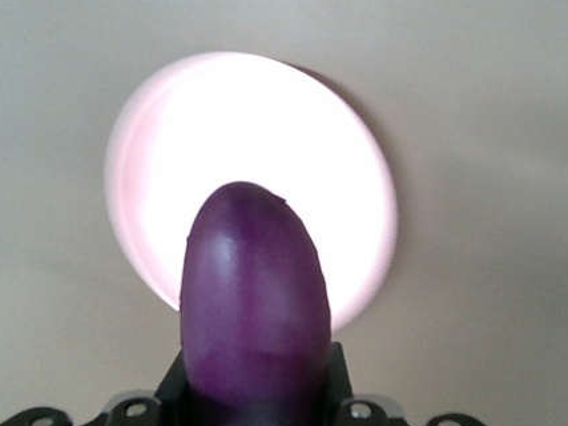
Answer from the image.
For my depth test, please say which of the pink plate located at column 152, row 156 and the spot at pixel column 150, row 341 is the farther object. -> The spot at pixel column 150, row 341.
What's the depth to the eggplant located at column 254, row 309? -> 125 mm.
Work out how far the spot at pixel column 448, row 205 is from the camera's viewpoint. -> 324 mm.
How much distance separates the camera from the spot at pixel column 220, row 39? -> 340 mm.
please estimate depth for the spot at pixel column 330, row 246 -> 347 mm.
